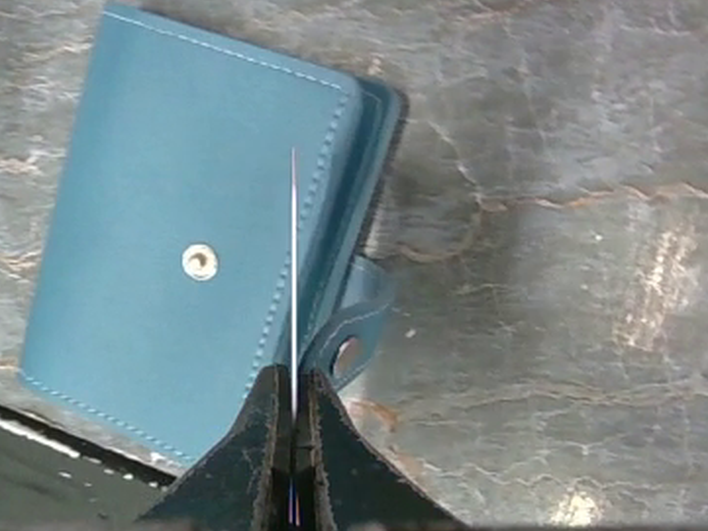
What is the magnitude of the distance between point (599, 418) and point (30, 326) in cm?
14.9

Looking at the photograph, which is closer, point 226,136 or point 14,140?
point 226,136

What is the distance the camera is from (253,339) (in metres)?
0.184

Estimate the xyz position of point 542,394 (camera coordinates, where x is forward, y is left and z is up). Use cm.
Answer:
(19.2, -4.6, -3.2)

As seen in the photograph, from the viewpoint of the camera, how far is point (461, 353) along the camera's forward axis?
0.195 m

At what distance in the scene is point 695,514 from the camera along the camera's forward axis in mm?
187

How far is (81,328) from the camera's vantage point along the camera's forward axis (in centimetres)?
19.7

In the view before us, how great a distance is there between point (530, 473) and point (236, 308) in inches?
3.35

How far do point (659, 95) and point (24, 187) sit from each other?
0.170 metres

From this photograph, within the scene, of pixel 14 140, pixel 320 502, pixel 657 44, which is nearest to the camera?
pixel 320 502

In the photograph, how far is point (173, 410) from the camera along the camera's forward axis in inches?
7.54

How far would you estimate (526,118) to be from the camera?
0.608ft

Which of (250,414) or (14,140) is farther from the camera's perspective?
(14,140)

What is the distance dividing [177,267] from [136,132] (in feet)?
0.113

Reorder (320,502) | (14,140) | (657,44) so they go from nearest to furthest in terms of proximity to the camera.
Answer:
(320,502) → (657,44) → (14,140)

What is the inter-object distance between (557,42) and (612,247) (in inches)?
1.94

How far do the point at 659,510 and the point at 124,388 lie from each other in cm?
13.7

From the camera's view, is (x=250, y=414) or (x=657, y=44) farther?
(x=657, y=44)

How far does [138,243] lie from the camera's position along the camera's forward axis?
0.190 metres

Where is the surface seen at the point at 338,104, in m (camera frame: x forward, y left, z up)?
(0.172, 0.004, 0.035)

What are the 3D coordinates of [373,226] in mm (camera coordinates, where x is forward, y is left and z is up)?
(197, -5, 10)

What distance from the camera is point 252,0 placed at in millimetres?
197

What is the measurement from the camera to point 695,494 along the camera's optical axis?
0.187m
